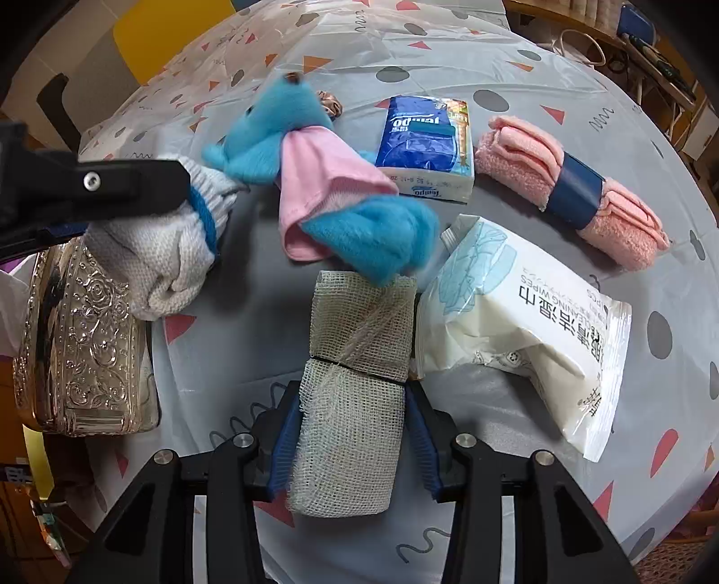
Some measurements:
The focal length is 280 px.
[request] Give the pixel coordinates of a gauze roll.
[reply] (355, 391)
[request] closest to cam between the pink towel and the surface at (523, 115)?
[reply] The pink towel
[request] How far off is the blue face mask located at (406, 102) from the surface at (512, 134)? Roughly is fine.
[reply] This image doesn't seem to have a blue face mask in it.
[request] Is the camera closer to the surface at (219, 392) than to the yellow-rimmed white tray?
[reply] I can't see the yellow-rimmed white tray here.
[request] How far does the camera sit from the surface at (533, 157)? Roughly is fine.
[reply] 10 centimeters
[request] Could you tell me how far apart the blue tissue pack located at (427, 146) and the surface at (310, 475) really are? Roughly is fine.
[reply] 17 centimeters
